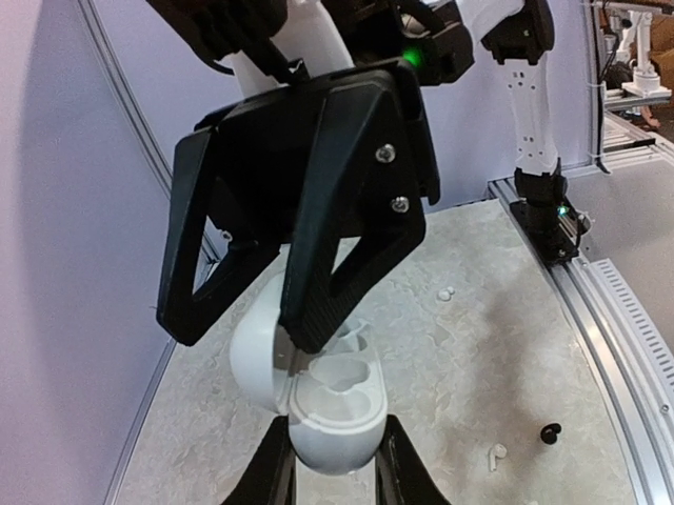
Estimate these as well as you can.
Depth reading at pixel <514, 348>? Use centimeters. 43.5
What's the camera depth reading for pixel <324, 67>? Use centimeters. 12.9
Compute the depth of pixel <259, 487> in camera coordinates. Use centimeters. 6.1
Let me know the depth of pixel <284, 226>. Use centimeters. 16.2
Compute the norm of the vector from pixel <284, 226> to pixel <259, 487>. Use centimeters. 11.7
